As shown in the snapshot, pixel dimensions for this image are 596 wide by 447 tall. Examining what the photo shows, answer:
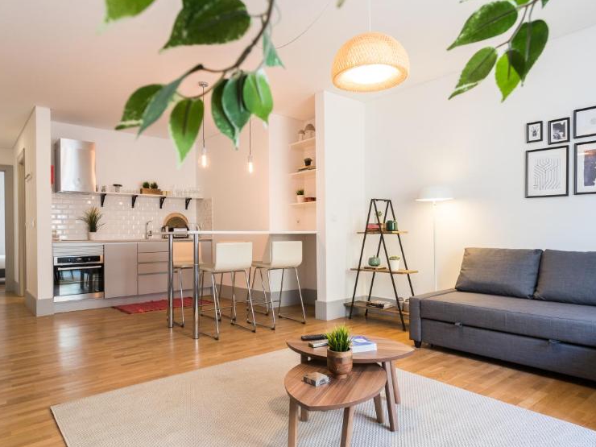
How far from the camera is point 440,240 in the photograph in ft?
14.4

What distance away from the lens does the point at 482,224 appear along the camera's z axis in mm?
4049

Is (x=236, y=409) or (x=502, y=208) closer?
(x=236, y=409)

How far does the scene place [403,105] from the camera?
15.7 feet

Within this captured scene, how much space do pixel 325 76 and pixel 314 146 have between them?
128cm

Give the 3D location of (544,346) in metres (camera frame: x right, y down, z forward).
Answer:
(1.68, 0.84, 2.81)

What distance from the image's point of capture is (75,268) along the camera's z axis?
212 inches

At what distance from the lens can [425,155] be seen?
4560 mm

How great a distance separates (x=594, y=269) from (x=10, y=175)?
853cm

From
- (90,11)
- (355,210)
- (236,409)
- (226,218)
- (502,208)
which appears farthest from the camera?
(226,218)

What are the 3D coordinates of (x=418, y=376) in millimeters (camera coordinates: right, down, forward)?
(839, 1066, 2873)

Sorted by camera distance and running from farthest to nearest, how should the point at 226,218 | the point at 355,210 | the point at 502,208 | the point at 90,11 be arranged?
the point at 226,218, the point at 355,210, the point at 502,208, the point at 90,11

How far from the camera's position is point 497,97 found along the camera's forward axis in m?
3.96

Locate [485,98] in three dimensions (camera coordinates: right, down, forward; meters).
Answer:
(1.82, -1.21, 4.07)

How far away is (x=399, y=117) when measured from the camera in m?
4.82

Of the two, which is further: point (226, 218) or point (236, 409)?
point (226, 218)

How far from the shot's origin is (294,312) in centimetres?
511

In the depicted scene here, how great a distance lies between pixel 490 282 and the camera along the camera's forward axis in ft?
11.8

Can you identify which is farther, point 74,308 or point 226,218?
point 226,218

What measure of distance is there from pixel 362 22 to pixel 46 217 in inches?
168

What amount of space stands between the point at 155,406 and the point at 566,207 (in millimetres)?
3481

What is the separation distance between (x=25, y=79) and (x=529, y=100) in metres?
4.84

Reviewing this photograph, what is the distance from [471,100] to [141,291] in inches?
190
